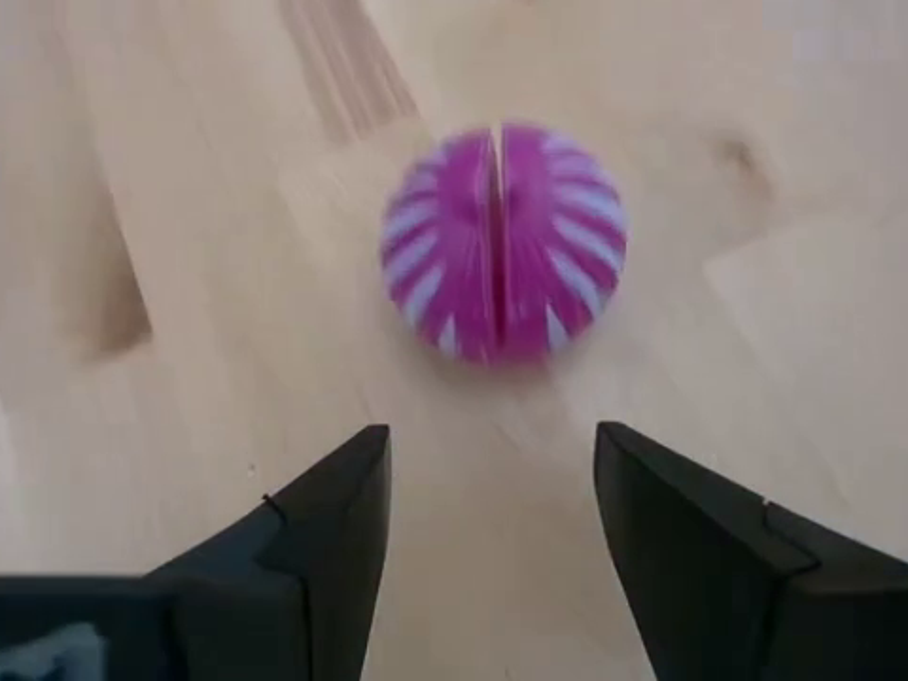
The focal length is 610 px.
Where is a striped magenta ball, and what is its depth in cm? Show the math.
Location: (502, 252)
Edges: (403, 317), (602, 172)
Apparent size = sqrt((602 - 403)**2 + (317 - 172)**2) = 246 px
Actual size ~ 5.3 cm
Depth = focal length * actual size / apparent size = 610 * 5.3 / 246 = 13.1 cm
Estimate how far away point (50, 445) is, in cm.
16.4
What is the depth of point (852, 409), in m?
0.147
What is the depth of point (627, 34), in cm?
18.0
